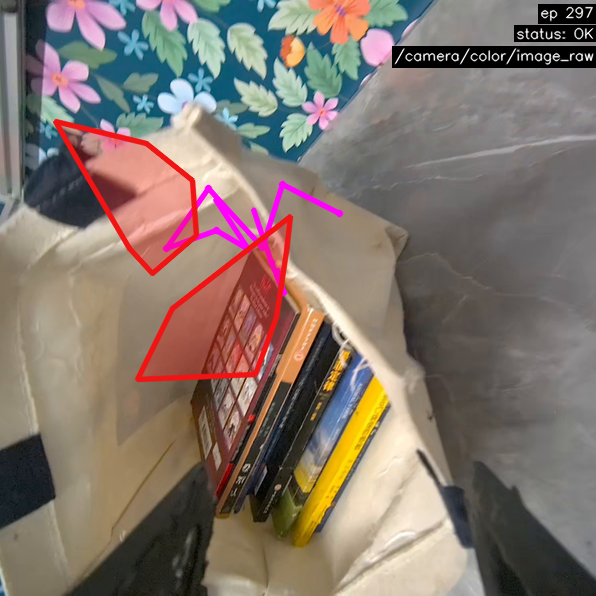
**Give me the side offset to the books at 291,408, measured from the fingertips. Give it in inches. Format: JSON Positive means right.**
{"right_in": -1.3}

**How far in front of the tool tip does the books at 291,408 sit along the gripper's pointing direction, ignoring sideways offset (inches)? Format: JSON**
{"answer_in": 6.0}

